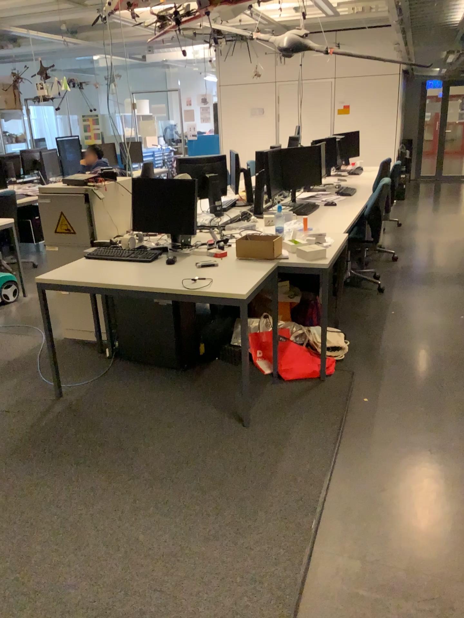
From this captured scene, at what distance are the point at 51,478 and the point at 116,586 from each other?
0.71 metres

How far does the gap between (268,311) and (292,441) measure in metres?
0.84

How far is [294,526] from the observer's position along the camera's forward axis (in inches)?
77.5

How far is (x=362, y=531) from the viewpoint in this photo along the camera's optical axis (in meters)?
1.94

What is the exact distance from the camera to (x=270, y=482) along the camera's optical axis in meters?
2.21

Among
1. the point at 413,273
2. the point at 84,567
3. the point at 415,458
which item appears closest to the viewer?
the point at 84,567

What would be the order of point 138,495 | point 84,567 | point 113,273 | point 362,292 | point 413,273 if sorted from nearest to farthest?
point 84,567, point 138,495, point 113,273, point 362,292, point 413,273

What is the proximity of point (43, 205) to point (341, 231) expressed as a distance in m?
2.04

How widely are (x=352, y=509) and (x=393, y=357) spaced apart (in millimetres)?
1462

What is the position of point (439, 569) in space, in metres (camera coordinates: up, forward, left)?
(-0.92, 1.76, -0.71)

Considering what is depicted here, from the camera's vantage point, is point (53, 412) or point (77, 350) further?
point (77, 350)

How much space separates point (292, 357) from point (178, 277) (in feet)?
3.15

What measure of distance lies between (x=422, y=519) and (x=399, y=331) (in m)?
1.91

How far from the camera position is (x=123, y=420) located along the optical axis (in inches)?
107

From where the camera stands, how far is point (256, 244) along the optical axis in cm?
304

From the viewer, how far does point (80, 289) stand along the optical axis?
8.84 ft

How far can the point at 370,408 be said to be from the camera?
2.75 m

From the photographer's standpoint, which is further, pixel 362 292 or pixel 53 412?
pixel 362 292

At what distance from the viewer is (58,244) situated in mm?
3516

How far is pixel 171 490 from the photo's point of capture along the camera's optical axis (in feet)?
7.20

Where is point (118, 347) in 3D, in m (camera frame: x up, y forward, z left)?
(-0.31, 3.48, 0.76)

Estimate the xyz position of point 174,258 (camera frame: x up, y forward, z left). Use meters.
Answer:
(0.26, 2.99, 0.33)

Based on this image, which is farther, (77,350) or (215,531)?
(77,350)
